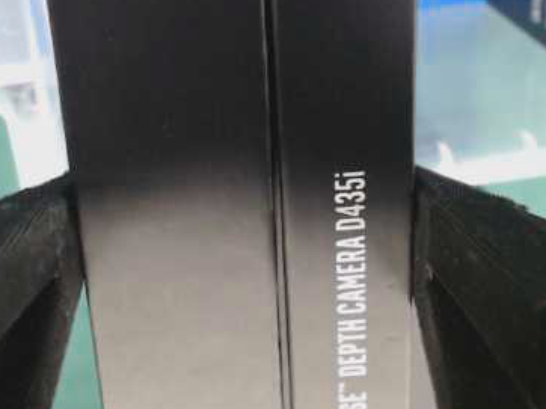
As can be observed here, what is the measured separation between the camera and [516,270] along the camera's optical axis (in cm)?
11.2

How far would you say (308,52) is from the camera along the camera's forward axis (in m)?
0.141

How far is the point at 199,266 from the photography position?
0.154 m

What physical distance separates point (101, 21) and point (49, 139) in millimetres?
173

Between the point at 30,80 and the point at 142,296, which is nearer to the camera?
the point at 142,296

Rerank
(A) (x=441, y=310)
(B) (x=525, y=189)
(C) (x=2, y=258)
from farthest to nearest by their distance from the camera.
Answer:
(B) (x=525, y=189) → (A) (x=441, y=310) → (C) (x=2, y=258)

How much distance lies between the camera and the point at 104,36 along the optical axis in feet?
0.453

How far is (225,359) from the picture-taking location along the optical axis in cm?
16.1

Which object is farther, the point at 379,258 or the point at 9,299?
the point at 379,258

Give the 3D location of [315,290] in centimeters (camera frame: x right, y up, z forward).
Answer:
(0.7, -1.4, 15.7)

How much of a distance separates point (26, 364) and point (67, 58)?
0.044 m

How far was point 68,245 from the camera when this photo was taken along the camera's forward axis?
150mm

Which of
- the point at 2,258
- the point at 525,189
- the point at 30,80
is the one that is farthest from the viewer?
the point at 525,189

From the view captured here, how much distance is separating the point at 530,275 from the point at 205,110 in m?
0.056

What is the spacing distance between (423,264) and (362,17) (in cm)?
4.0

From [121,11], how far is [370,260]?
2.18 inches

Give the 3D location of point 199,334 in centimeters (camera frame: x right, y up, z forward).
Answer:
(-1.2, -2.1, 15.9)

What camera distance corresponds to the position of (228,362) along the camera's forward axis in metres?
0.161

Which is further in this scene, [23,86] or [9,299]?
[23,86]

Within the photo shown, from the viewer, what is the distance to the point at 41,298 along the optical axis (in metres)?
0.142

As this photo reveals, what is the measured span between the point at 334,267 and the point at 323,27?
3.9 cm

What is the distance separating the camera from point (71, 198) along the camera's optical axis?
15.0cm

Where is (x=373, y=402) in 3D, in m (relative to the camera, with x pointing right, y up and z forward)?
(0.017, -0.033, 0.165)
